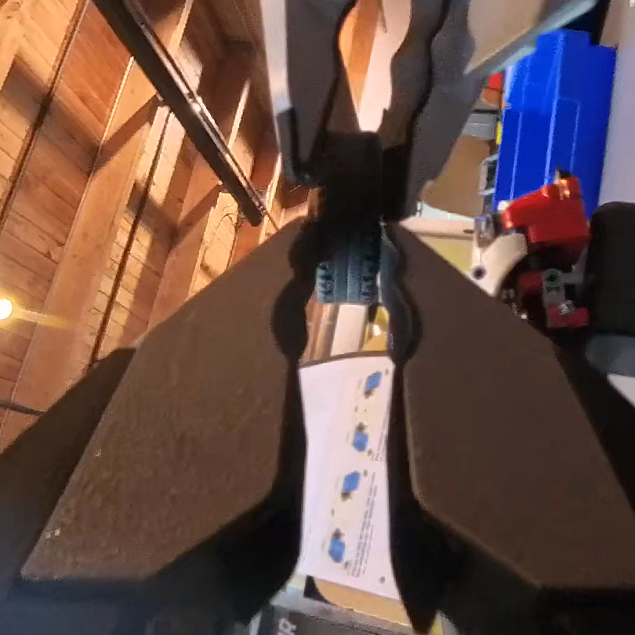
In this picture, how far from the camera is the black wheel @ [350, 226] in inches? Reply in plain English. Looks like 5.4 in.
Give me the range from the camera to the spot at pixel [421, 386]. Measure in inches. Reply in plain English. Close to 3.5 in.
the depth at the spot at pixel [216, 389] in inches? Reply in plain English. Around 3.5 in.
